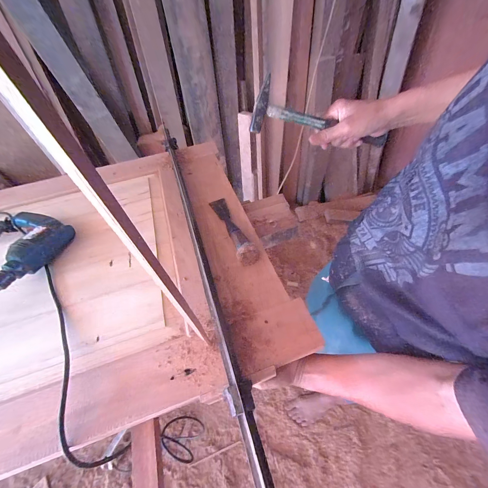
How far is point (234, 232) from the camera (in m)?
0.561
